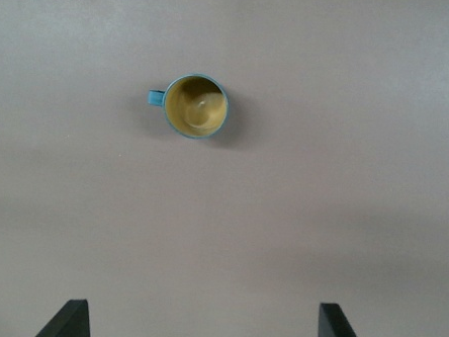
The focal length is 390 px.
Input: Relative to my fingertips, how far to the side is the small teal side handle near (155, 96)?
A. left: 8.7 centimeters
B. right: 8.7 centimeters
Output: A. left: 8.7 centimeters
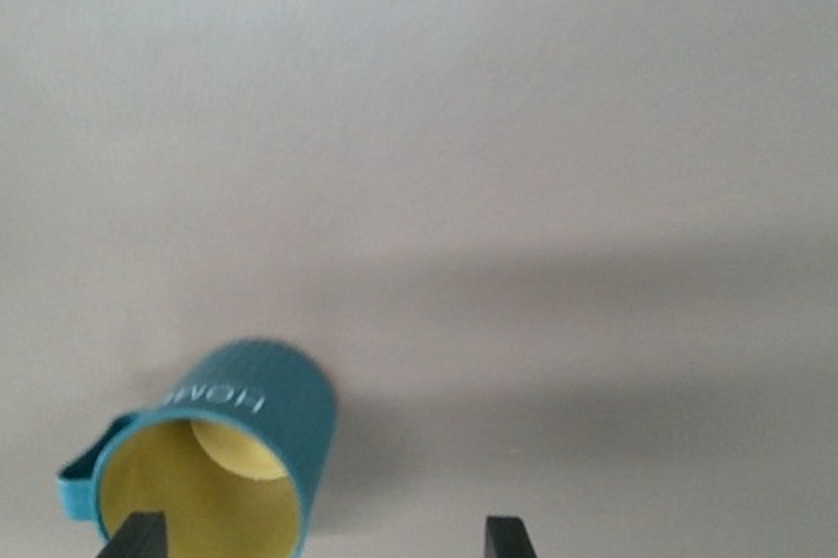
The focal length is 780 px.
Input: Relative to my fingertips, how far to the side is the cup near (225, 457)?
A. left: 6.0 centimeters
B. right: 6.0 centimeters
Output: A. left: 6.0 centimeters
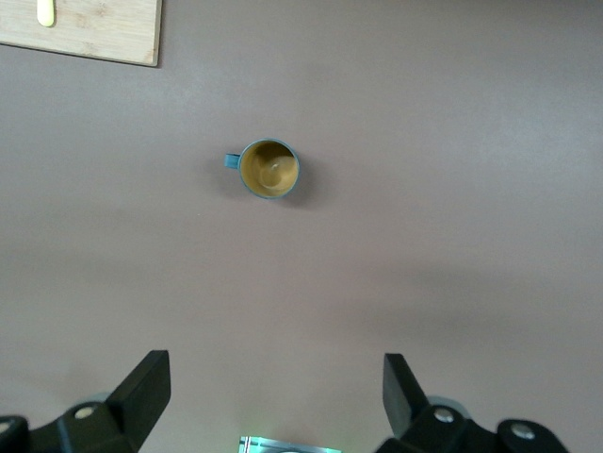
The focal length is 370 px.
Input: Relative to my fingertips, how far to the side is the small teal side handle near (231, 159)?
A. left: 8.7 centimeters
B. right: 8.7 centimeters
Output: A. left: 8.7 centimeters
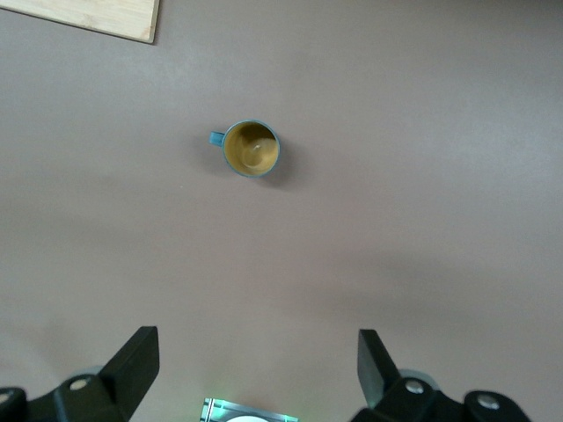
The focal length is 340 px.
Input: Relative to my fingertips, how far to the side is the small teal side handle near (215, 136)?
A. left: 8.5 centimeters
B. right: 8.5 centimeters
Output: A. left: 8.5 centimeters
